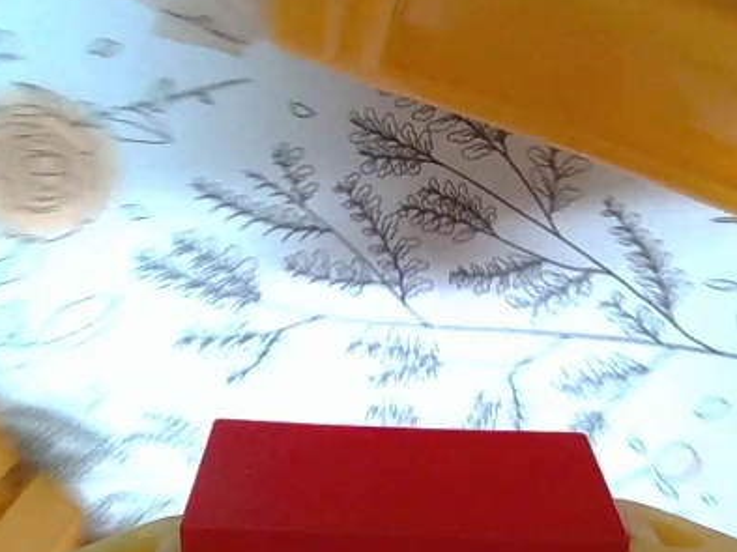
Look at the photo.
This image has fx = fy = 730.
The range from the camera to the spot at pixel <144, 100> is 13.1 centimetres.
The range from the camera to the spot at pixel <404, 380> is 14.7 centimetres.
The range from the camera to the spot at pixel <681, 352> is 14.0 centimetres.
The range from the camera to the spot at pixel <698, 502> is 15.1 centimetres.
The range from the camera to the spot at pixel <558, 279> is 13.7 centimetres.
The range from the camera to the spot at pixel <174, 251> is 14.1 centimetres.
